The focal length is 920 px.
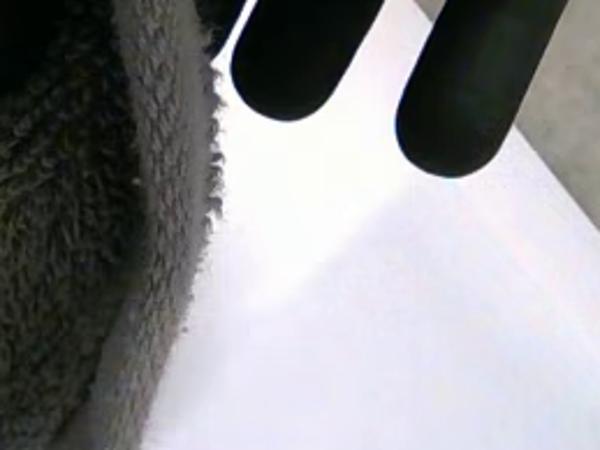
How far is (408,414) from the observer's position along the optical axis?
0.338 m

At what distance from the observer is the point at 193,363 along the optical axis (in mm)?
269

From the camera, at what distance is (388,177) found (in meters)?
0.441

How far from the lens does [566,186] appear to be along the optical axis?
660 mm

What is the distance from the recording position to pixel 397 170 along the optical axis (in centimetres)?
45.3

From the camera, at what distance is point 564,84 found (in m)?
0.643

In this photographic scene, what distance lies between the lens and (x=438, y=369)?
371 millimetres

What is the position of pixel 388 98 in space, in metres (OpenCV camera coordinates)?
(0.047, -0.069, 0.504)

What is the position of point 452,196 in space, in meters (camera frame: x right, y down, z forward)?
(0.078, -0.016, 0.490)

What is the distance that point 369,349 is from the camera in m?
0.342

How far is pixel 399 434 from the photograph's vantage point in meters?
0.326
